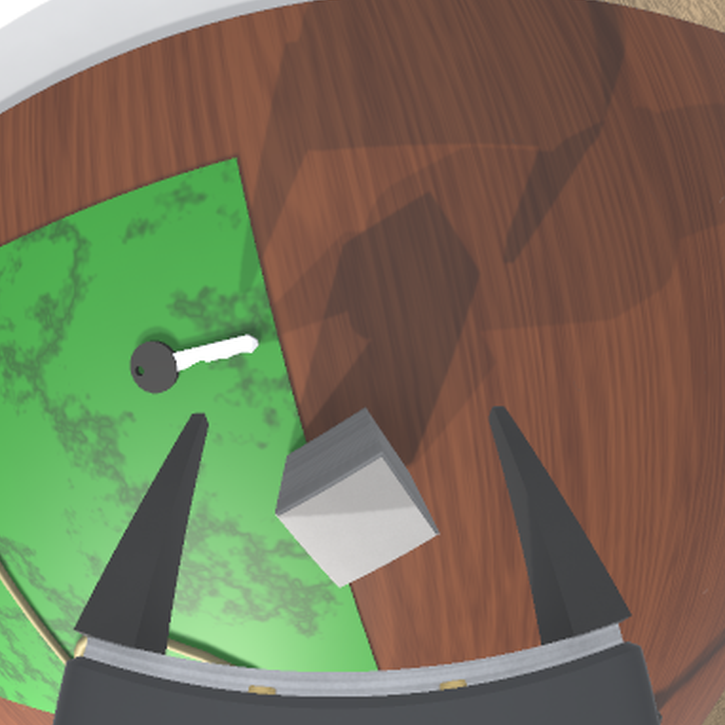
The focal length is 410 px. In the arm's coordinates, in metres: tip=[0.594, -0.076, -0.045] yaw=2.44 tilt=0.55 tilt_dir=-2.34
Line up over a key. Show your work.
Key: pixel (171, 363)
Where the gripper would land: (343, 395)
Error right in the picture: about -0.067 m
Error up in the picture: about 0.014 m
Picture right, in the arm's axes = (cos(yaw), sin(yaw)) = (cos(2.44), sin(2.44)) = (-0.764, 0.645)
Picture up, in the arm's axes = (-sin(yaw), cos(yaw)) = (-0.645, -0.764)
Move = error right * picture right + error up * picture up = -0.067 * (-0.764, 0.645) + 0.014 * (-0.645, -0.764) = (0.042, -0.054) m
Goal = tip + move = (0.594, -0.076) + (0.042, -0.054) = (0.636, -0.130) m
Length of the move = sqrt(0.042^2 + (-0.054)^2) = 0.068 m
Lined up to begin with (within 0.02 m)? 0.068 >= 0.02, so no
